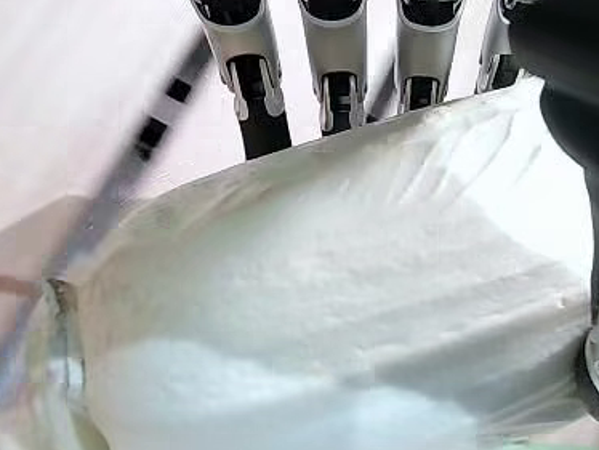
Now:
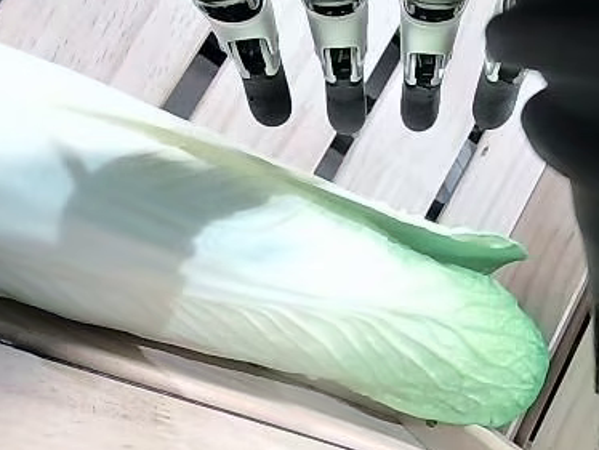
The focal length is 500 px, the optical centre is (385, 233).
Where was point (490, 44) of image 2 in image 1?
on the gripper
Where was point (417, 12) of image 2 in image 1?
on the gripper
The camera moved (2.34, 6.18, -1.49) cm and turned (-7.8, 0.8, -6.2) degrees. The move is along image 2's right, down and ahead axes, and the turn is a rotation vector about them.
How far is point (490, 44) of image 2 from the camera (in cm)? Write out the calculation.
Match in image 1: it moves with the camera, so can't triangulate
Depth by eye ≈ 6.6 cm
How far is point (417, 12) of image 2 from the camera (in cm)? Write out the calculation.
Match in image 1: it moves with the camera, so can't triangulate
Depth by eye ≈ 13.8 cm
